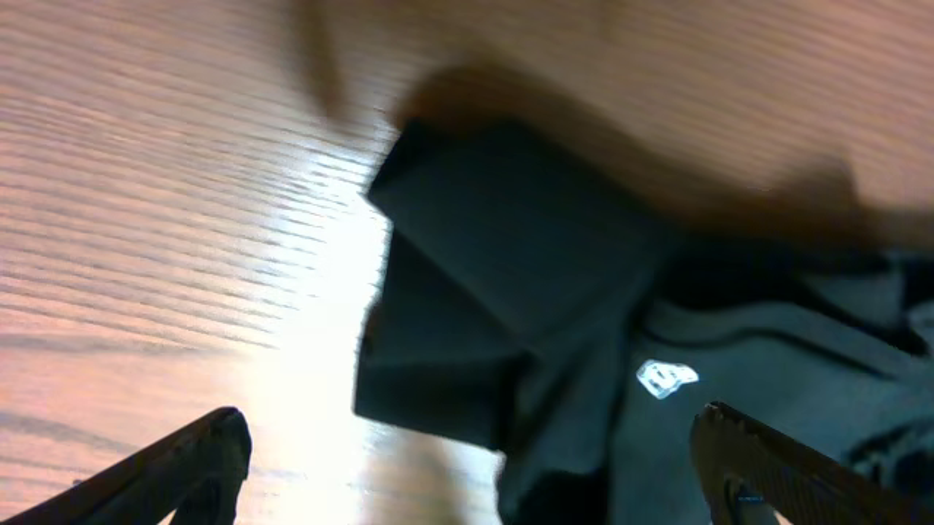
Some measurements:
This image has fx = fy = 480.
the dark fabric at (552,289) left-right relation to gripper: right
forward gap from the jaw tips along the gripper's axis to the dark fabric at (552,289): 5 cm
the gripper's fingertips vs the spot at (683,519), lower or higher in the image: higher
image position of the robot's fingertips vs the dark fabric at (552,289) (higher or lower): lower
